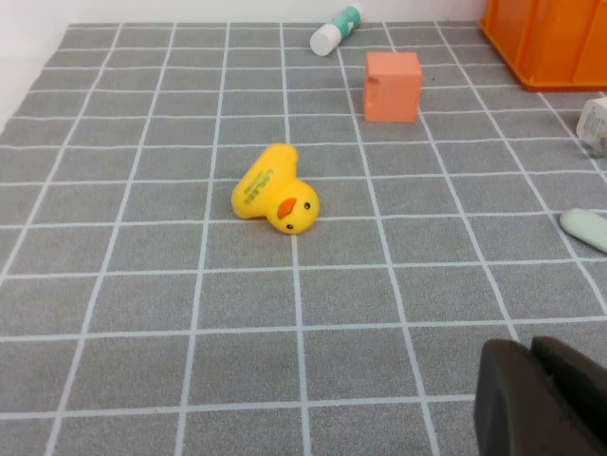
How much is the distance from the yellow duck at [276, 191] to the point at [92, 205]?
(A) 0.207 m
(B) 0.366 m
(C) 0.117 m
C
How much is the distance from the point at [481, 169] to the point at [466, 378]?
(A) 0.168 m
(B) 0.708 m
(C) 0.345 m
A
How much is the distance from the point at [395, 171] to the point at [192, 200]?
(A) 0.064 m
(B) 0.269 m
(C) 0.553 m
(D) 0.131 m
D
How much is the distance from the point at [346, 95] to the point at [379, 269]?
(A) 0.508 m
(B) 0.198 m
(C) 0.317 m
B
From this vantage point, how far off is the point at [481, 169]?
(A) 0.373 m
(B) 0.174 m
A
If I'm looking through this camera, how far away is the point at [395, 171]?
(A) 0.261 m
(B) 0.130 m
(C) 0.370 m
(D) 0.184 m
C
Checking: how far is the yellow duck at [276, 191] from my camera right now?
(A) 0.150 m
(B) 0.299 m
B
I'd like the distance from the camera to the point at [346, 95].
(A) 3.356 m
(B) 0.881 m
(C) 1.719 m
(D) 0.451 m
D
